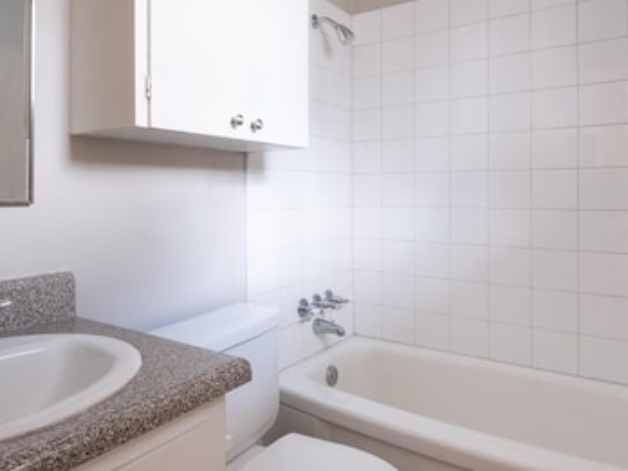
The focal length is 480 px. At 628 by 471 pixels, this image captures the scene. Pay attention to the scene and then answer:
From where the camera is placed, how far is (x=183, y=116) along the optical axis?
3.62 feet

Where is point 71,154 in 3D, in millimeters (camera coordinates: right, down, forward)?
(-624, -209, 1139)

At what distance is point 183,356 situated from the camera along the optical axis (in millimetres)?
889

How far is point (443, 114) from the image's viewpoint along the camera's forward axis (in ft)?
7.20

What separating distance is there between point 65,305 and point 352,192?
5.24 feet

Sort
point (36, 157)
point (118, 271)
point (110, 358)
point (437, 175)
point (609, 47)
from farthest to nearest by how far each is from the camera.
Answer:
1. point (437, 175)
2. point (609, 47)
3. point (118, 271)
4. point (36, 157)
5. point (110, 358)

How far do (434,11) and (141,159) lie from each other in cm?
155

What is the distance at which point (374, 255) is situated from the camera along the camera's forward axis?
7.90ft

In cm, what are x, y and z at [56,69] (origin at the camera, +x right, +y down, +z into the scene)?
(-64, -41, 109)

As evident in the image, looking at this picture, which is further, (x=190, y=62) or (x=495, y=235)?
(x=495, y=235)

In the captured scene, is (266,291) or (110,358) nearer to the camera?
(110,358)

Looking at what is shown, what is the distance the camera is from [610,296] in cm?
197

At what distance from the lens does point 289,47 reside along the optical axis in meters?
1.46

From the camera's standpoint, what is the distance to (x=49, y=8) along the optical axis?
1057 mm

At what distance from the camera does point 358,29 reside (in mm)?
2358

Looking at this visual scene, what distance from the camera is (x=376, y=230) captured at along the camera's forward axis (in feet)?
7.85

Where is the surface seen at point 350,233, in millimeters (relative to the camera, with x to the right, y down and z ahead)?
(166, -22, 2466)

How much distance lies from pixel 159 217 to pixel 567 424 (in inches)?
66.9

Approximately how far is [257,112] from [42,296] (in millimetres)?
742

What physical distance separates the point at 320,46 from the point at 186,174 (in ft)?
3.38

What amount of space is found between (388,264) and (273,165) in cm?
81

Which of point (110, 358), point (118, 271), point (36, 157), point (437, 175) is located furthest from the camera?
point (437, 175)
